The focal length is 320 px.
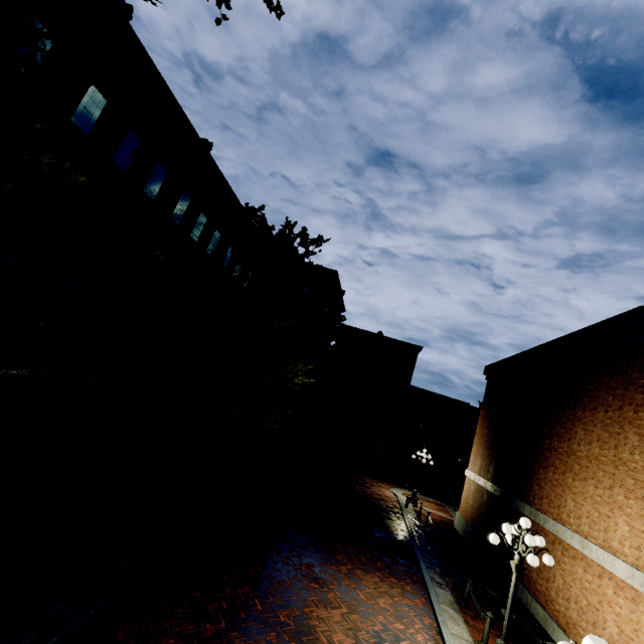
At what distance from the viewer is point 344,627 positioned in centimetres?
794

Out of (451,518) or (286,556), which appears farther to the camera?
(451,518)

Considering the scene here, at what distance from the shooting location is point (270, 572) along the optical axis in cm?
916

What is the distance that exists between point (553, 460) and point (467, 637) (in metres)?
6.69

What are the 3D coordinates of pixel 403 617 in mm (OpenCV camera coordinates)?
(2303, 8398, 9156)

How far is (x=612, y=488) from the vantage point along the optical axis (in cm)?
909

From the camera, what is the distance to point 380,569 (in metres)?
11.6

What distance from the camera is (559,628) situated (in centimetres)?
941

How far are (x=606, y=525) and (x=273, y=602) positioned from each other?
924 centimetres

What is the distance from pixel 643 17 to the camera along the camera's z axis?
7775cm

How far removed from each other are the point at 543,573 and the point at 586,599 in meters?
2.19

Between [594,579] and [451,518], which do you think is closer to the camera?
[594,579]

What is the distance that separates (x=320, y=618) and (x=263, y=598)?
1503 millimetres

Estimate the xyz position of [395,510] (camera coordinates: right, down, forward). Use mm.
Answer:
(4515, 11517, 19656)

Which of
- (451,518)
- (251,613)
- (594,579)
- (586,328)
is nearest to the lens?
(251,613)

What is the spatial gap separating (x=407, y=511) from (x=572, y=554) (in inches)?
436

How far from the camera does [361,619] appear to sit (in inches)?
333

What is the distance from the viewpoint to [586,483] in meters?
10.1

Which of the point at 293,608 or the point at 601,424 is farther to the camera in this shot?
the point at 601,424

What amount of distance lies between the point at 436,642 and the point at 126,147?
58.8ft

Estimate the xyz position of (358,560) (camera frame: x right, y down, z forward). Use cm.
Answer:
(132, 862, 1161)

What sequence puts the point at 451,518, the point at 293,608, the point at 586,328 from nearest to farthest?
the point at 293,608, the point at 586,328, the point at 451,518

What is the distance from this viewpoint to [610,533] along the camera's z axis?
8.73 m
